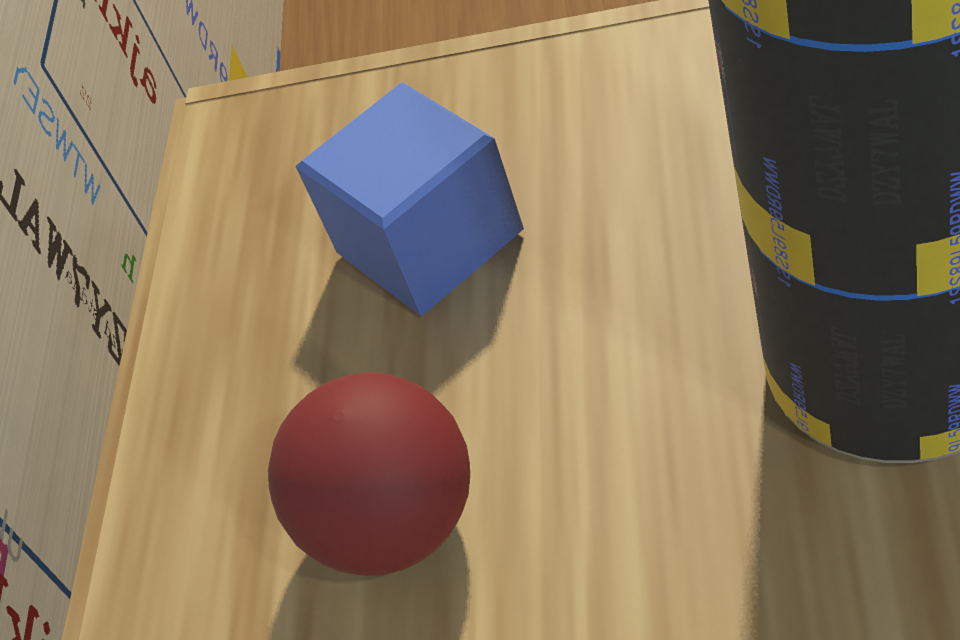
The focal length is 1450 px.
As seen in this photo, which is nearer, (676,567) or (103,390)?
(676,567)

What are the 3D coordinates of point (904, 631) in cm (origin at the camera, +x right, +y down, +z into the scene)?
(7.6, 5.6, 26.0)

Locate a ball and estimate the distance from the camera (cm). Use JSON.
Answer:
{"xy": [369, 474], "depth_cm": 26.6}

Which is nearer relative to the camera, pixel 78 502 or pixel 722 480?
pixel 722 480

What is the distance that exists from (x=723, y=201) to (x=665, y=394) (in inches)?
2.18

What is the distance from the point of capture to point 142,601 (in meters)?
0.305

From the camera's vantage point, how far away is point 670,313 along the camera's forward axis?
0.319 metres

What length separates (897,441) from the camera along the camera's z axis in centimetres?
27.2

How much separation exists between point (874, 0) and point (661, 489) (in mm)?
126

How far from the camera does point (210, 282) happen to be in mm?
360

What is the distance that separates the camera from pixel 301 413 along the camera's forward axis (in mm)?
277

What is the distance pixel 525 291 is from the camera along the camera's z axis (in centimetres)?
33.3

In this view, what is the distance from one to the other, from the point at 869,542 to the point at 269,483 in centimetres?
11.5

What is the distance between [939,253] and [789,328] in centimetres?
3.7

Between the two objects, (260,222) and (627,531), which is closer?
(627,531)

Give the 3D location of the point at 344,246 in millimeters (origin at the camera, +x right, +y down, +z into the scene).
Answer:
(-32, -17, 344)

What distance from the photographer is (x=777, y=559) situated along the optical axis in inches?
10.84

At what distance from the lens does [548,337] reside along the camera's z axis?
32.3cm
